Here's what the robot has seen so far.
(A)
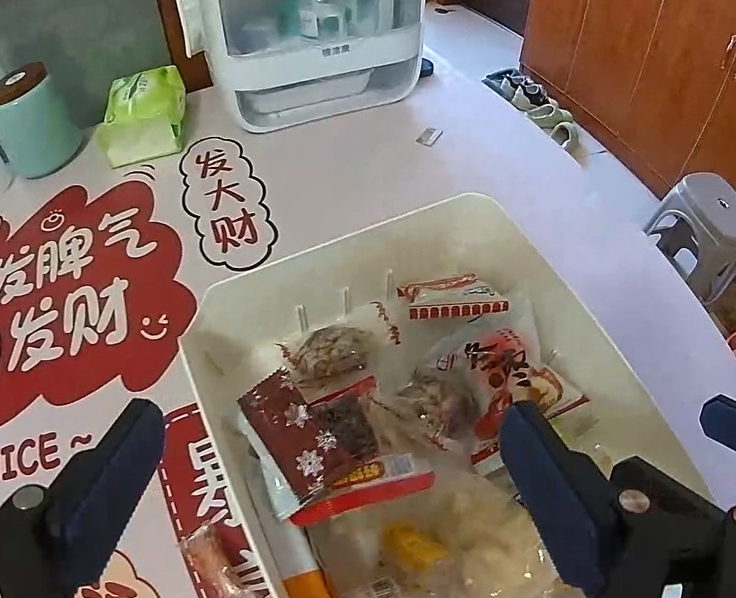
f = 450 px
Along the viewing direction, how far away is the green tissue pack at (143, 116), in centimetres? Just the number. 42.5
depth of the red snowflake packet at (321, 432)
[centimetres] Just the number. 24.2
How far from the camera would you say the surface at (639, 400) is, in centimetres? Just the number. 23.8
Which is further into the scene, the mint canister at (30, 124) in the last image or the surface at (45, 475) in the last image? mint canister at (30, 124) in the last image
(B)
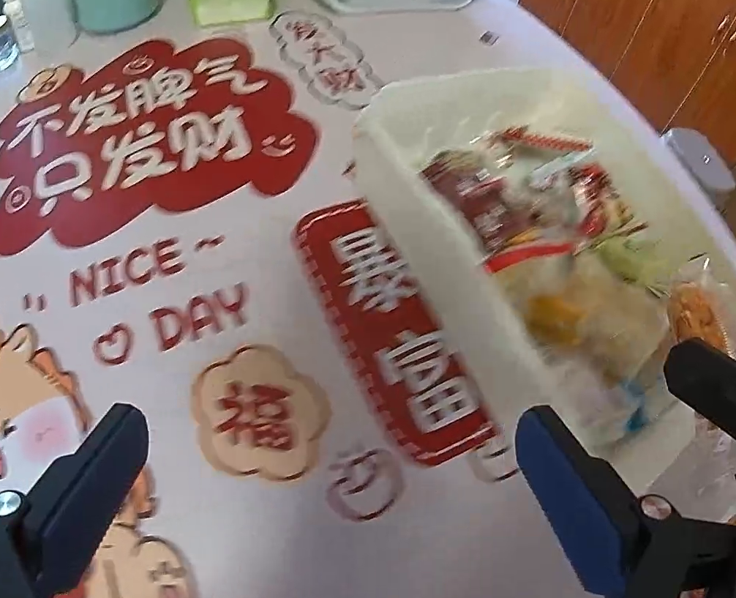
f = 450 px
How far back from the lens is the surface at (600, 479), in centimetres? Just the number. 7.7
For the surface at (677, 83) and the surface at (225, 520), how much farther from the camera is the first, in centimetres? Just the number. 107.4
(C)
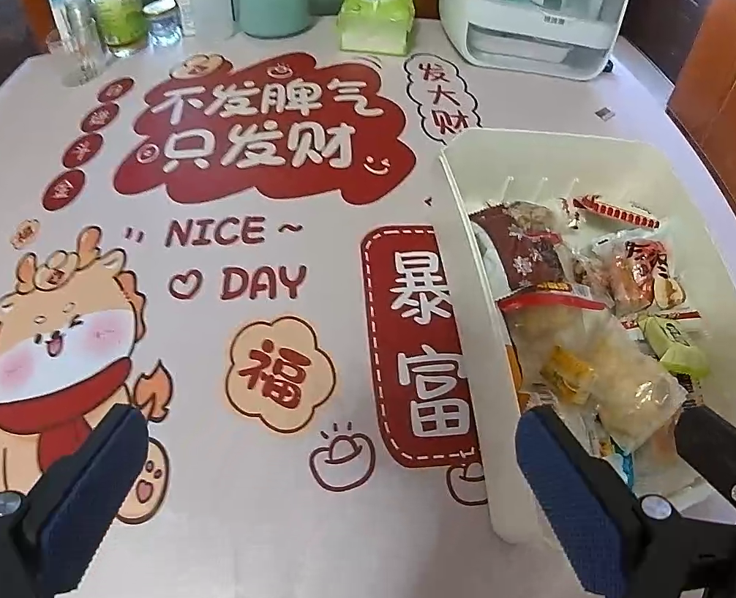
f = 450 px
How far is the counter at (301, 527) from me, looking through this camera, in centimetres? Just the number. 25.9
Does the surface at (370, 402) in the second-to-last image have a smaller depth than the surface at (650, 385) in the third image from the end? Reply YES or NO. YES.
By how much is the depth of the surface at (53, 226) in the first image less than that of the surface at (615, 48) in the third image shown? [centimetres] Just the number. 185.6
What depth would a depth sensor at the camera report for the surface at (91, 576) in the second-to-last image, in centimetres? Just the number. 19.6
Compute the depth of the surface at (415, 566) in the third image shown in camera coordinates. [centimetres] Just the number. 25.0
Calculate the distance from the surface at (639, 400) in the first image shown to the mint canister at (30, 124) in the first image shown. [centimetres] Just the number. 65.2
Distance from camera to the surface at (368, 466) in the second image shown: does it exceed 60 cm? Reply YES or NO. NO.
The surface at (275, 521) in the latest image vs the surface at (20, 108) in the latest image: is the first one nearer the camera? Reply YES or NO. YES.
